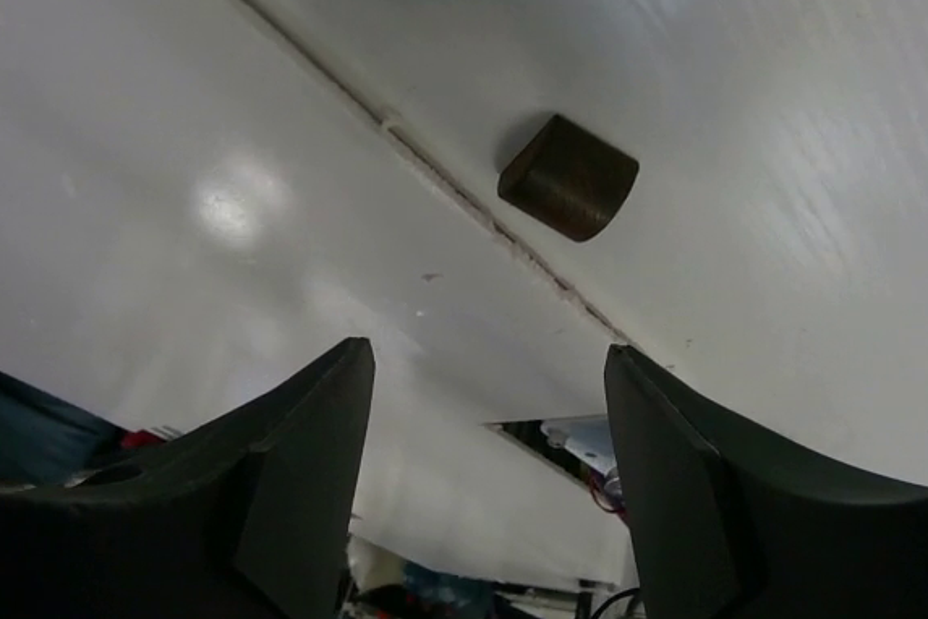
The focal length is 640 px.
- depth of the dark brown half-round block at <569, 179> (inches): 7
